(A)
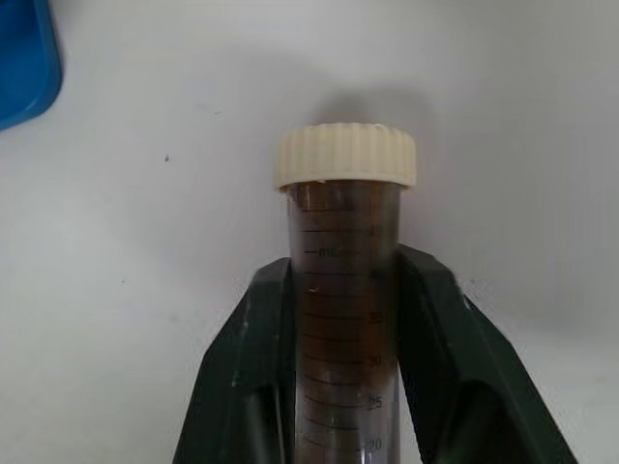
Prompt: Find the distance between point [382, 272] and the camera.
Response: About 8.2 cm

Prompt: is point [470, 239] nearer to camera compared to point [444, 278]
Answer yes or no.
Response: No

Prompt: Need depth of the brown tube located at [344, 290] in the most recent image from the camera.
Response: About 8.1 cm

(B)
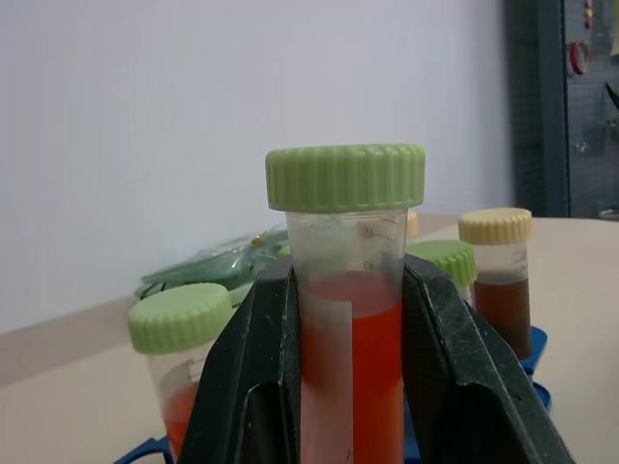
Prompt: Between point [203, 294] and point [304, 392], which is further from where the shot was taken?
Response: Point [203, 294]

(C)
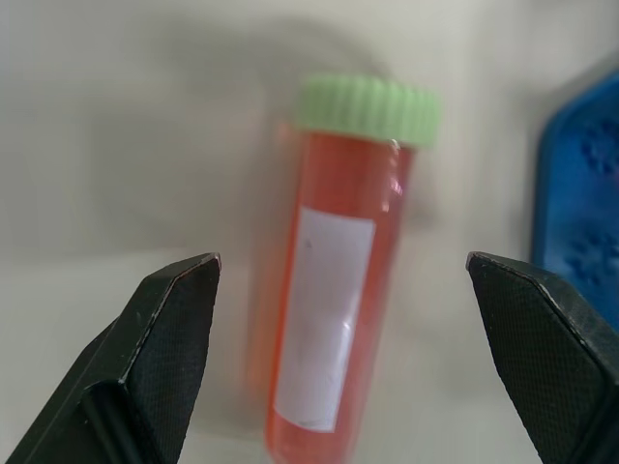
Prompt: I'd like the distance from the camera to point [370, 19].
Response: About 10.3 cm

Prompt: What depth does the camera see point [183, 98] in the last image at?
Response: About 10.0 cm

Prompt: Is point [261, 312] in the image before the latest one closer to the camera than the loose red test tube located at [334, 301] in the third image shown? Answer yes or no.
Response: Yes

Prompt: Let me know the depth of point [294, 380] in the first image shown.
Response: About 7.9 cm

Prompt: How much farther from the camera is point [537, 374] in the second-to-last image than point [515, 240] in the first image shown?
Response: 15.1 cm

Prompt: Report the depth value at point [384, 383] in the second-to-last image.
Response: About 8.0 cm

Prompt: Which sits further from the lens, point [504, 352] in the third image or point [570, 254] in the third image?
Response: Point [570, 254] in the third image

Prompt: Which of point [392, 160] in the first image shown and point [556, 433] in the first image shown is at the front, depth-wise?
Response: Point [556, 433] in the first image shown

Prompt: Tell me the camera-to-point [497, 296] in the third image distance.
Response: About 8.7 cm

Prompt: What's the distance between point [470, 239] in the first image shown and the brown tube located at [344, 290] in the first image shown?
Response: About 3.8 cm

